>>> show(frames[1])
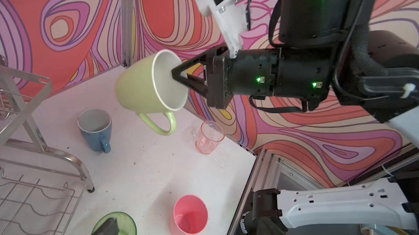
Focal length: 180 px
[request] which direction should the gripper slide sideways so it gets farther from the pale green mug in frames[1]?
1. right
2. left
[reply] 1
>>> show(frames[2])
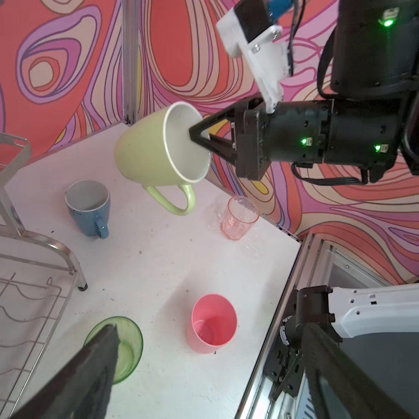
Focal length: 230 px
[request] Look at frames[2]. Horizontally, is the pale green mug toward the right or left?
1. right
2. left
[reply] 2
